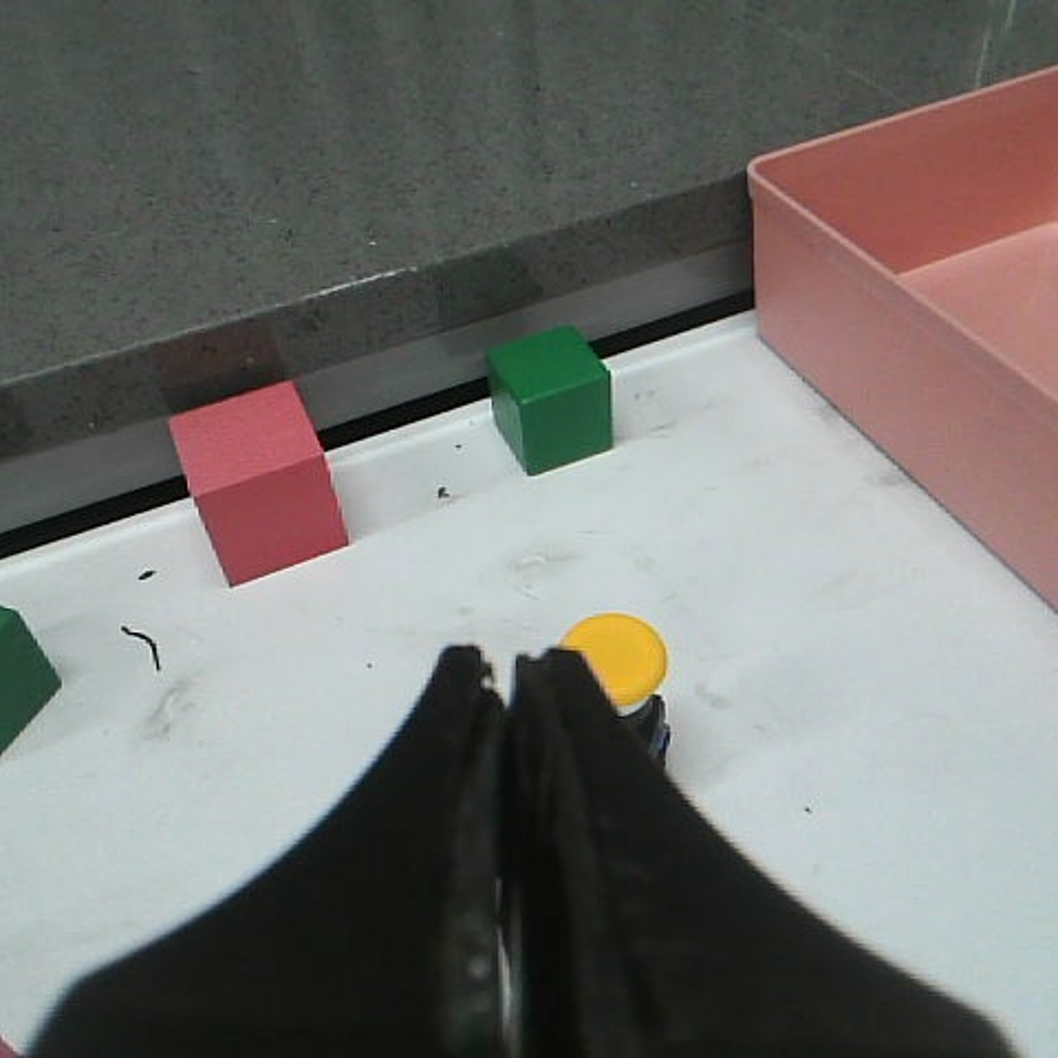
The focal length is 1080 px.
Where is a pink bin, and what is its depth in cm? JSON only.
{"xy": [995, 263], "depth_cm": 63.7}
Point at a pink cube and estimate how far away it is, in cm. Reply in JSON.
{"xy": [250, 450], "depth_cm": 48.2}
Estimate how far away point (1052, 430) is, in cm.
41.0
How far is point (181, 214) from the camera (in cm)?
57.6
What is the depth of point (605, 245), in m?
0.556
